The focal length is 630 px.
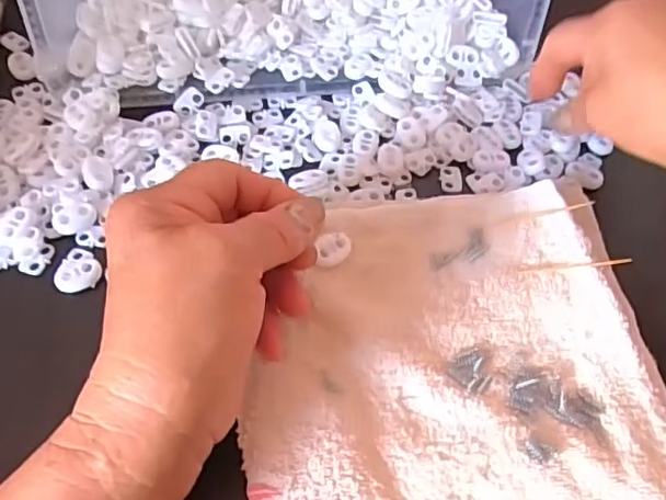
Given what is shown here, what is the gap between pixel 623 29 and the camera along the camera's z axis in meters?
0.282

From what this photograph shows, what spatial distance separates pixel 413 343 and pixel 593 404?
84 mm

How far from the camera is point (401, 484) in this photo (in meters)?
0.253

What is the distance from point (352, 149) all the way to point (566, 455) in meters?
0.203

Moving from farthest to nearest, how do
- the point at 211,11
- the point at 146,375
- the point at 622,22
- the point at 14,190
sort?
the point at 211,11 → the point at 14,190 → the point at 622,22 → the point at 146,375

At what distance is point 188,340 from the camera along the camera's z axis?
0.202 meters

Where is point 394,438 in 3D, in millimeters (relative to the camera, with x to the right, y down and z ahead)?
(26, 79, 265)

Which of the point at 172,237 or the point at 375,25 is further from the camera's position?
the point at 375,25

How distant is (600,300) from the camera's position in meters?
0.306

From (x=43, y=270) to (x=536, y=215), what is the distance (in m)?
0.260

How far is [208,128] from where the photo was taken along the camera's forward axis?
37.2cm

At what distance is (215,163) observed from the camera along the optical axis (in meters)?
0.251

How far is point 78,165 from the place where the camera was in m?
0.342

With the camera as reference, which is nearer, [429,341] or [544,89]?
[429,341]

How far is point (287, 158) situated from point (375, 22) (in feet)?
0.377

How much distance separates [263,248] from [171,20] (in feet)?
0.735

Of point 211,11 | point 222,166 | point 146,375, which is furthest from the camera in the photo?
point 211,11

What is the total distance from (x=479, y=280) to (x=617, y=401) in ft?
0.272

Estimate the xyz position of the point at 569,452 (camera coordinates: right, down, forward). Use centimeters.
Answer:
(9.9, 8.5, 26.2)

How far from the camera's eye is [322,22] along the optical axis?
15.96 inches

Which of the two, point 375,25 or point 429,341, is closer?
point 429,341

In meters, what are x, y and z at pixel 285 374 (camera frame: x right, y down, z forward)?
(-0.021, 0.056, 0.280)

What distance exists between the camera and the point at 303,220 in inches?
10.20
